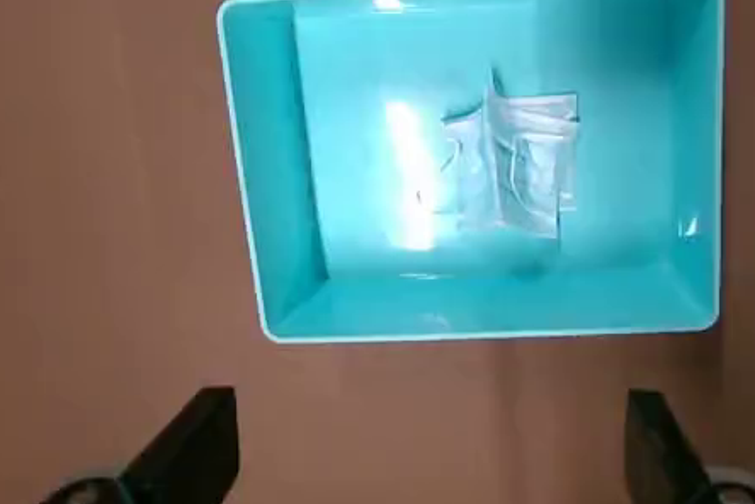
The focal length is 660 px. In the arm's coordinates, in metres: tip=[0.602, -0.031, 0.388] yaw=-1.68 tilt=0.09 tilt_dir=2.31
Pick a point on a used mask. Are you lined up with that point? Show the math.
Used mask: at (514, 167)
Where the gripper would land: (496, 157)
Offset right in the picture ≈ 0.015 m
Offset up in the picture ≈ -0.008 m
Picture right, in the arm's axes = (cos(yaw), sin(yaw)) = (cos(-1.68), sin(-1.68)) = (-0.109, -0.994)
Picture up, in the arm's axes = (-sin(yaw), cos(yaw)) = (0.994, -0.109)
Move = offset right · picture right + offset up · picture up = 0.015 · (-0.109, -0.994) + (-0.008) · (0.994, -0.109) = (-0.010, -0.014) m
Target = tip + move = (0.602, -0.031) + (-0.010, -0.014) = (0.592, -0.045) m
Distance to move = √((-0.010)² + (-0.014)²) = 0.017 m
Lined up (within 0.02 m)? 0.017 < 0.02, so yes
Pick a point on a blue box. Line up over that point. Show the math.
Blue box: at (271, 167)
Where the gripper would land: (496, 157)
Offset right in the picture ≈ -0.163 m
Offset up in the picture ≈ 0.000 m
Picture right, in the arm's axes = (cos(yaw), sin(yaw)) = (cos(-1.68), sin(-1.68)) = (-0.109, -0.994)
Picture up, in the arm's axes = (-sin(yaw), cos(yaw)) = (0.994, -0.109)
Move = offset right · picture right + offset up · picture up = -0.163 · (-0.109, -0.994) + 0.000 · (0.994, -0.109) = (0.018, 0.162) m
Target = tip + move = (0.602, -0.031) + (0.018, 0.162) = (0.620, 0.131) m
Distance to move = √(0.018² + 0.162²) = 0.163 m
Lined up before moving (within 0.02 m)? 0.163 ≥ 0.02, so no
